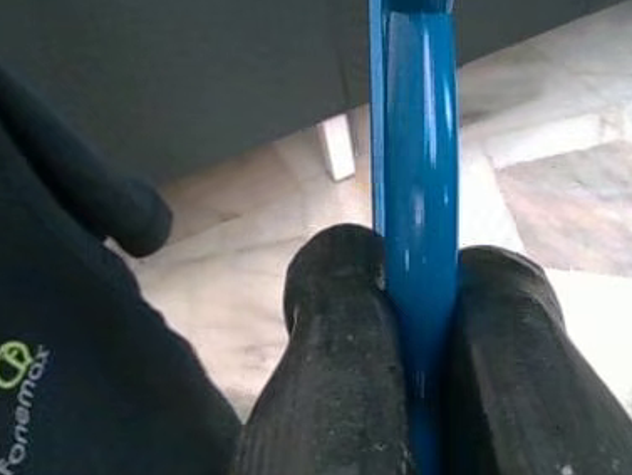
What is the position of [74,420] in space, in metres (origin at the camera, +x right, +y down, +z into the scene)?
(-0.118, 0.090, 0.342)

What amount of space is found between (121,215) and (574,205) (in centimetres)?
80.4

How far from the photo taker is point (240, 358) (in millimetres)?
941

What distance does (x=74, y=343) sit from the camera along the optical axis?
0.34 m

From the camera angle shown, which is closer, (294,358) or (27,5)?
(294,358)

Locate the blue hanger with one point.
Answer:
(416, 135)

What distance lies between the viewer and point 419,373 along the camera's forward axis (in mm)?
77

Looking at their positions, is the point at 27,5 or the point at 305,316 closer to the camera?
the point at 305,316

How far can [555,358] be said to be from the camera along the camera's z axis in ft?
0.21

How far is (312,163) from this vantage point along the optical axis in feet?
3.83

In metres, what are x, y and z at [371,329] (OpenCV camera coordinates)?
(0.006, 0.010, 0.070)

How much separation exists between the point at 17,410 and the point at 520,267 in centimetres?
28.6

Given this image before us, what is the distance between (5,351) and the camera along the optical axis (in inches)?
12.01

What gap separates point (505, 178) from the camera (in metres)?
1.06

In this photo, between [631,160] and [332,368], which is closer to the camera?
[332,368]

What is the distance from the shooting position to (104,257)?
0.36m

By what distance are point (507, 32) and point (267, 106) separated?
340 millimetres

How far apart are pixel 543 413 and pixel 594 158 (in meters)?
1.09
